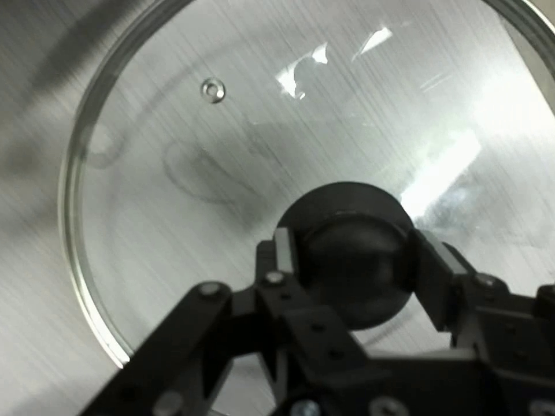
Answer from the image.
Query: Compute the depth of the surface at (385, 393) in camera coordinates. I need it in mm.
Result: roughly 76 mm
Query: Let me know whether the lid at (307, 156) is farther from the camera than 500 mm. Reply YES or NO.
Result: NO
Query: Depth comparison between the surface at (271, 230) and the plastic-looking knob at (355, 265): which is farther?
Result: the surface at (271, 230)
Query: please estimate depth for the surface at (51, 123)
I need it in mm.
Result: roughly 241 mm
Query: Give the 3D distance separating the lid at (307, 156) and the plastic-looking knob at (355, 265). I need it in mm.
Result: roughly 111 mm
